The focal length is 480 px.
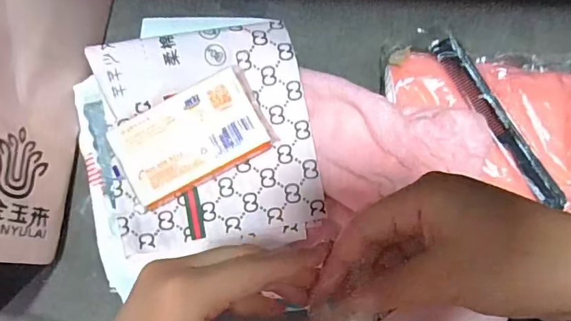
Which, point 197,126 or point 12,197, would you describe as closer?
point 197,126

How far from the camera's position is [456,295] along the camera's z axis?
19.8cm

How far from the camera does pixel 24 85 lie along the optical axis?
43.9 centimetres

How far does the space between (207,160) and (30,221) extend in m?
0.20

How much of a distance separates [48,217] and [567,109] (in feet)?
1.59

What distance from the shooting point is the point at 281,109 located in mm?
403

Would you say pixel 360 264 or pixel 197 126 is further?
pixel 197 126

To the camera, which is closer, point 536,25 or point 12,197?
point 12,197

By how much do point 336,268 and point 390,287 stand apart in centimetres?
3.1

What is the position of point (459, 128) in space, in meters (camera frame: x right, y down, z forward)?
(0.134, -0.024, 0.368)

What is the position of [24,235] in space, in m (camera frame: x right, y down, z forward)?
(-0.237, 0.069, 0.438)

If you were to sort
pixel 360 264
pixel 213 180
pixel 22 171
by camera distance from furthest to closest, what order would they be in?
pixel 22 171 → pixel 213 180 → pixel 360 264

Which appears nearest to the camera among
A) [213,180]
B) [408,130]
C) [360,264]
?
[360,264]

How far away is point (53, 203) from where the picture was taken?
1.539 feet

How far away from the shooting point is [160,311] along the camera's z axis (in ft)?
0.64

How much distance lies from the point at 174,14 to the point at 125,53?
139 mm

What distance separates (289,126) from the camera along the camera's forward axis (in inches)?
15.79

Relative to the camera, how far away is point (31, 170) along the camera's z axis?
0.45 meters

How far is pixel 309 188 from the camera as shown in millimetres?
389

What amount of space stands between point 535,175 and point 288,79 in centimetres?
22.3

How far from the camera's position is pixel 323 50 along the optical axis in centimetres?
48.1

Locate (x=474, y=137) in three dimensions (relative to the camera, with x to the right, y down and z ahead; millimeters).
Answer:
(147, -17, 370)

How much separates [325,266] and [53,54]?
1.164 feet
